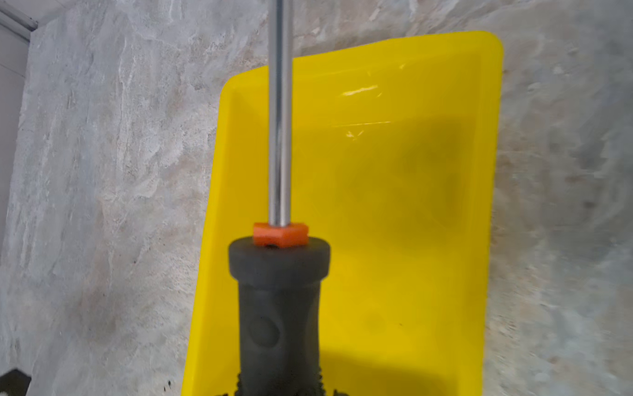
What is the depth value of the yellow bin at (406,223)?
about 24.4 cm

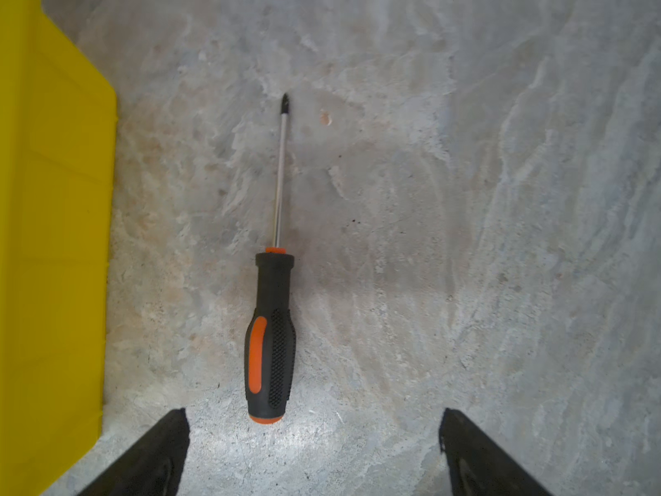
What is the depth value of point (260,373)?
about 15.5 cm

